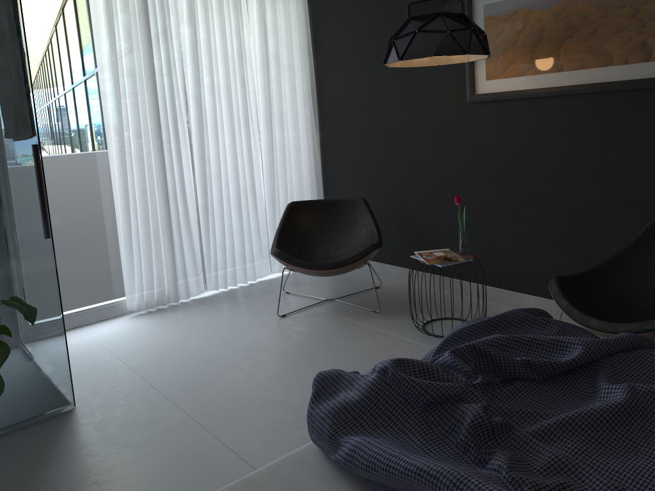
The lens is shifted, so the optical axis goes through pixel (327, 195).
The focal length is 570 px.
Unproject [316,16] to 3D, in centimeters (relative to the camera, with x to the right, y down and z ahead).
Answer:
(-10, -152, 481)

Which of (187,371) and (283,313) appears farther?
(283,313)

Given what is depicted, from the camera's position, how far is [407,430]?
4.34 feet

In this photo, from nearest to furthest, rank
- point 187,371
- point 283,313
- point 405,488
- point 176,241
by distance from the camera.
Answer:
point 405,488
point 187,371
point 283,313
point 176,241

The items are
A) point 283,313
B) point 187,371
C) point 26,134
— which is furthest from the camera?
point 283,313

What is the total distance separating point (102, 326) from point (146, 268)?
1.60 feet

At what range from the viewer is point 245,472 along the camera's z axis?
2.12 meters

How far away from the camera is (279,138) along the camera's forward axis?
4744mm

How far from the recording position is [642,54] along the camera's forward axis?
2.87 m

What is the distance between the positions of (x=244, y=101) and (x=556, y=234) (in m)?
2.50

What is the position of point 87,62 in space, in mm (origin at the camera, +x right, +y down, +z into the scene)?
(-1639, -902, 3855)

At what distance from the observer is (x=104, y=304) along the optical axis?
13.0 feet

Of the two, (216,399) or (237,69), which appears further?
(237,69)

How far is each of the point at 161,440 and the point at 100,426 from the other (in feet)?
1.17

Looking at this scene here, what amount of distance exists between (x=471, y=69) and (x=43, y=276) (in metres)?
2.74

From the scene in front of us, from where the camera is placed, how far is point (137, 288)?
4061 mm

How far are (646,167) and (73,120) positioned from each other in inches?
138

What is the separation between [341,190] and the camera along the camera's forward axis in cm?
488

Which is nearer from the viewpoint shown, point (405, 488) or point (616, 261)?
point (405, 488)

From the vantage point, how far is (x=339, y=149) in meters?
4.82

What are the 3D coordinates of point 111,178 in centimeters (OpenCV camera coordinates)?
(-148, -11, 387)

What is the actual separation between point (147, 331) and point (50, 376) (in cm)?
105

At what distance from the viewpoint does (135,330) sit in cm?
373
